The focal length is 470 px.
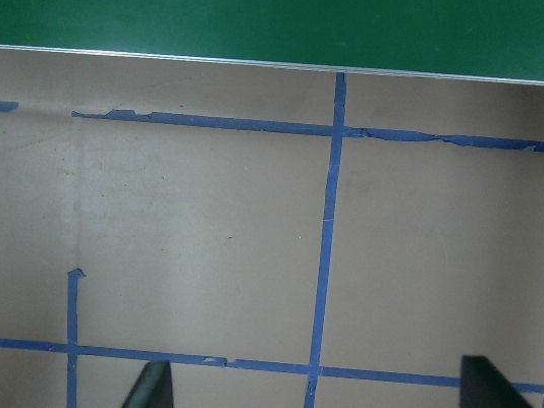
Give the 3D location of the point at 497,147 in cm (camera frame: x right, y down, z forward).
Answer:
(21.0, -5.3, 43.4)

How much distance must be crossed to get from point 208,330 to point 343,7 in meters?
0.324

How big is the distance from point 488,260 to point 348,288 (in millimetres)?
137

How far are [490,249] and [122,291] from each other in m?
0.362

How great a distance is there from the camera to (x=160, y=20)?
36.3 centimetres

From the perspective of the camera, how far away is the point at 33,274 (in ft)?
1.554

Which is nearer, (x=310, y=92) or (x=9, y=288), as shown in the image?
(x=310, y=92)

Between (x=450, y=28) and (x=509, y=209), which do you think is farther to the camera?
(x=509, y=209)

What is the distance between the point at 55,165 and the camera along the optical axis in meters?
0.454

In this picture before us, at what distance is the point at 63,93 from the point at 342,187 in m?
0.277

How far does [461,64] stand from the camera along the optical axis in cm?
35.7

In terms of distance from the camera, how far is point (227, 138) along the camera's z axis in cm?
44.3

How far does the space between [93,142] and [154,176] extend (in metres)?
0.065

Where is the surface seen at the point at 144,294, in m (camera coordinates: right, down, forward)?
(-0.127, 0.090, 0.472)

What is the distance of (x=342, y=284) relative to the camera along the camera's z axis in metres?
0.462

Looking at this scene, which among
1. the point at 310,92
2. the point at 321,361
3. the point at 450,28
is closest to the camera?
the point at 450,28

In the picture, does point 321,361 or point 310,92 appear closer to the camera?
point 310,92

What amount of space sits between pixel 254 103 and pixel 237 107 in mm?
16

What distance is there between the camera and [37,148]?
0.452 metres

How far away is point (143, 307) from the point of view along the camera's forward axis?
1.557 ft

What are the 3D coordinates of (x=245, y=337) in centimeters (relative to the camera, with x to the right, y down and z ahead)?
(-2.7, 13.4, 47.5)

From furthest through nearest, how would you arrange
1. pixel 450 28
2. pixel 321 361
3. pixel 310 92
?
pixel 321 361, pixel 310 92, pixel 450 28

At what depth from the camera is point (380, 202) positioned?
1.466ft
